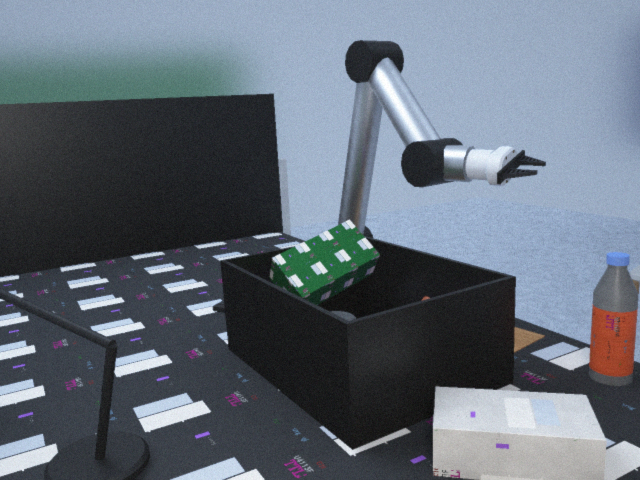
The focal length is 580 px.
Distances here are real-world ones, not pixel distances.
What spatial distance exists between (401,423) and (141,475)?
33.7 cm

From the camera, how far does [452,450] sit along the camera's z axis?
0.667 metres

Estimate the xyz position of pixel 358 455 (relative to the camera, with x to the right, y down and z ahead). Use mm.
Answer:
(48, 270, 727)

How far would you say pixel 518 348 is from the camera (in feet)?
3.304

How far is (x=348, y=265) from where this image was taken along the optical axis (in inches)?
39.07

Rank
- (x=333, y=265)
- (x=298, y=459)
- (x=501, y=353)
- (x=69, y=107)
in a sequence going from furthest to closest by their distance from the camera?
(x=69, y=107), (x=333, y=265), (x=501, y=353), (x=298, y=459)

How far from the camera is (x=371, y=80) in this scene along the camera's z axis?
1164mm

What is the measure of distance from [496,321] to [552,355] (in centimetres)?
20.2

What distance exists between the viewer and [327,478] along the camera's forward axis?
0.686 metres

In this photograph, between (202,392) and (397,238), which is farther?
(397,238)

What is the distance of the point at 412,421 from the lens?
2.586 feet

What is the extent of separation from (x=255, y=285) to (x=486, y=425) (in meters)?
0.412

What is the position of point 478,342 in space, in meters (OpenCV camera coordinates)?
(0.227, 0.147, 0.833)

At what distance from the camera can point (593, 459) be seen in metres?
0.632

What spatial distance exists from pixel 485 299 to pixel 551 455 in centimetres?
24.0

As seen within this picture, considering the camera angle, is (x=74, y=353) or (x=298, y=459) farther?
(x=74, y=353)

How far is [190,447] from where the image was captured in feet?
2.507
